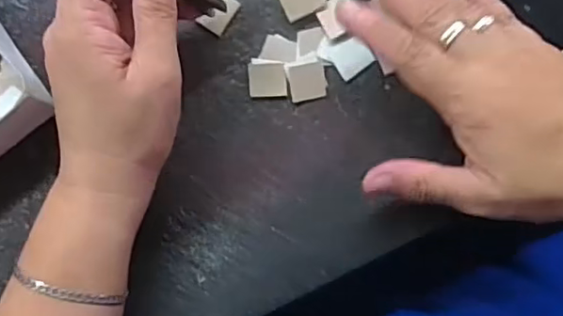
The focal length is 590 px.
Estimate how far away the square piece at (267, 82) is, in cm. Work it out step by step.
Edges: (248, 79), (286, 79)
Physical size: about 2.2 cm
Size in pixels = 286 - 248 = 38 px
Distance = focal length * physical size / size in pixels = 590 * 2.2 / 38 = 34.2 cm
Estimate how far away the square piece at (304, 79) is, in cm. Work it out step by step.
Edges: (303, 61), (310, 101)
Physical size: about 2.3 cm
Size in pixels = sqrt((310 - 303)^2 + (101 - 61)^2) = 41 px
Distance = focal length * physical size / size in pixels = 590 * 2.3 / 41 = 33.1 cm
